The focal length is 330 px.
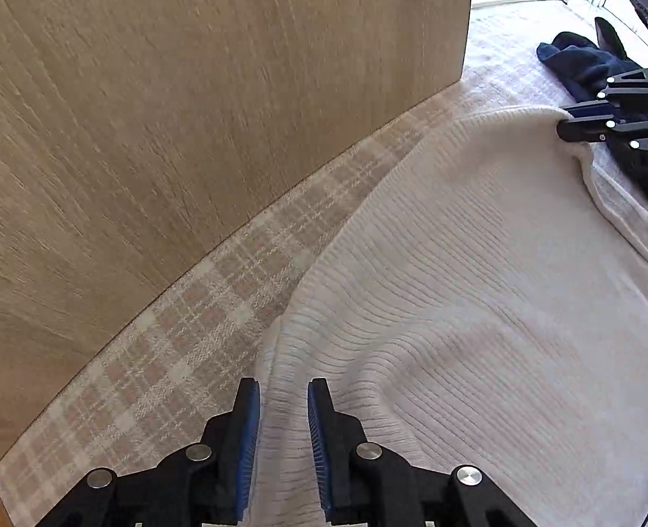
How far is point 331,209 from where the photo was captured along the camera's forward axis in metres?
0.221

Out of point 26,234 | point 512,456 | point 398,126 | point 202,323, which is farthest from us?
point 398,126

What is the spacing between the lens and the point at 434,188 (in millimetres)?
201

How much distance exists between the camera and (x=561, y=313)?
17.5 cm

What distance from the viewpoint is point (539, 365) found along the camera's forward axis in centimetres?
16.2

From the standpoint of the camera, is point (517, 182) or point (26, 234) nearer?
point (26, 234)

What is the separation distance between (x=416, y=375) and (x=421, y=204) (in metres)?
0.103

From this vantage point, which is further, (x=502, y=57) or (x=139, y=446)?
(x=502, y=57)

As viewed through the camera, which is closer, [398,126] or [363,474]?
[363,474]

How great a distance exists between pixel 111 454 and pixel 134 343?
8.3 centimetres

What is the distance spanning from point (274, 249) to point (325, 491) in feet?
0.535

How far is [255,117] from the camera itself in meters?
0.149

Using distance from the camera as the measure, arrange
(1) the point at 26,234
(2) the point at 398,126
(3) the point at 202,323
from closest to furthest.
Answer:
(1) the point at 26,234 → (3) the point at 202,323 → (2) the point at 398,126

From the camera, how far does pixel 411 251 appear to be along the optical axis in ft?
0.622

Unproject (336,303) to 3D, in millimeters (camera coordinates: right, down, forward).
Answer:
(6, 20, 168)

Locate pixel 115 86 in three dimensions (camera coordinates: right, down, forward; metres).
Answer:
(-0.067, -0.063, 0.082)

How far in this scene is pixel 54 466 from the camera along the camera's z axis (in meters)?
0.146

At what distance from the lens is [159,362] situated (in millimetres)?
182

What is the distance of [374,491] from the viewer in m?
0.061

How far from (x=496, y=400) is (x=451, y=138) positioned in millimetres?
164

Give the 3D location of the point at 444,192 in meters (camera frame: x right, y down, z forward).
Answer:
(0.080, -0.048, 0.201)

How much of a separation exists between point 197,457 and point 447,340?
137 mm

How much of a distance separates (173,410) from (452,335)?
0.561 feet
